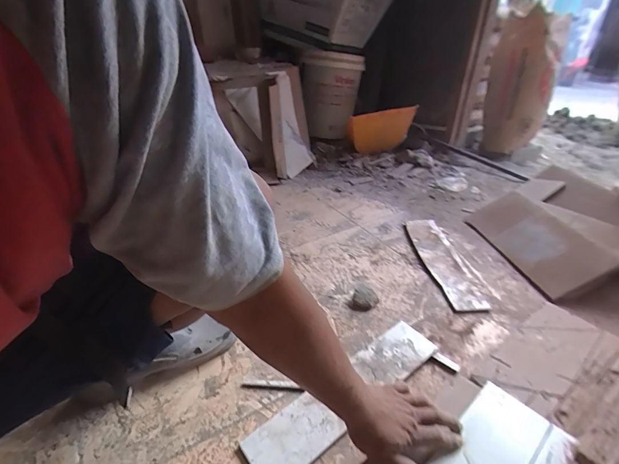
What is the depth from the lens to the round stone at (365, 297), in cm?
81.6
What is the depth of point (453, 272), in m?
0.95
